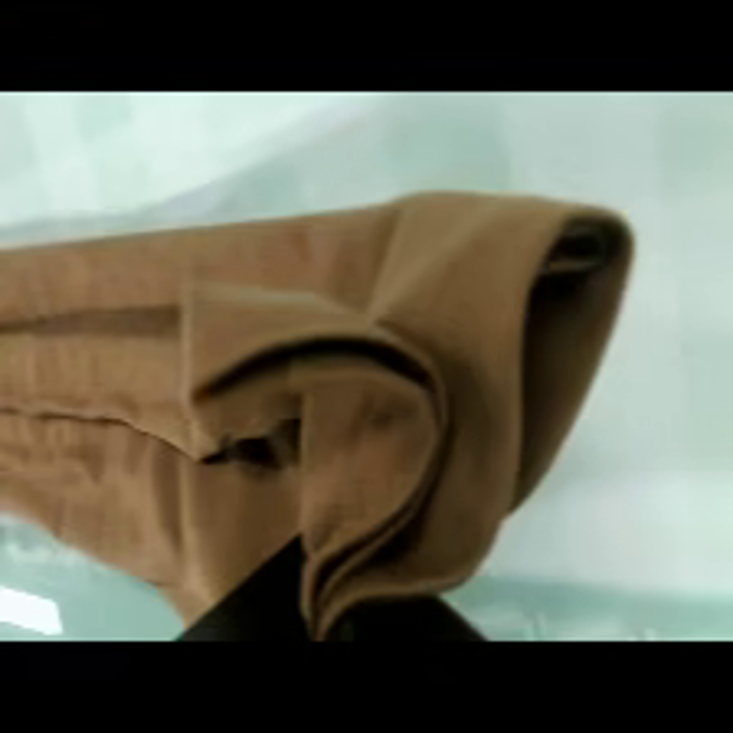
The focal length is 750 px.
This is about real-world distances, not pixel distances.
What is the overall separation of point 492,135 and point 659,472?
0.353 ft

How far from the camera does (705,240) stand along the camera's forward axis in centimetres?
18.8

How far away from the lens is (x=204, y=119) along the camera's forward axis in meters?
0.280

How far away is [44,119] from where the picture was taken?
0.344m

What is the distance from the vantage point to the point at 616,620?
0.241 m

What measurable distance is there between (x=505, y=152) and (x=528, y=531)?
0.399ft

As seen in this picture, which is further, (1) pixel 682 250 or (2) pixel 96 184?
(2) pixel 96 184

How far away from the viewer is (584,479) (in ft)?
0.762

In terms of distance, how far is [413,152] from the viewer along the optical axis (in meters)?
0.229

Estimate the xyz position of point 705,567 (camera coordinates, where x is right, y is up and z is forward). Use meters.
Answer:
(0.112, -0.046, 0.218)

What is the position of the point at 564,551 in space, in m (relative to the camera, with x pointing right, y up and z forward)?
(0.080, -0.047, 0.245)

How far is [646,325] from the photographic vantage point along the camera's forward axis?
0.671 feet

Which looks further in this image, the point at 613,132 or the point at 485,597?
the point at 485,597

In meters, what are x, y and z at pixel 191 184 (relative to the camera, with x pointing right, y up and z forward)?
(-0.050, 0.088, 0.296)

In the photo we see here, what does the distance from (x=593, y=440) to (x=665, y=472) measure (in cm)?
2.2

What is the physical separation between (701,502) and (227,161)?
0.646ft

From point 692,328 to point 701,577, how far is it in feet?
0.246

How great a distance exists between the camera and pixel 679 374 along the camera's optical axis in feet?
0.669

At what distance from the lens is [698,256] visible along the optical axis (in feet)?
0.624

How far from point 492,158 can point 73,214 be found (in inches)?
8.53

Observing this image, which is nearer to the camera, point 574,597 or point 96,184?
point 574,597
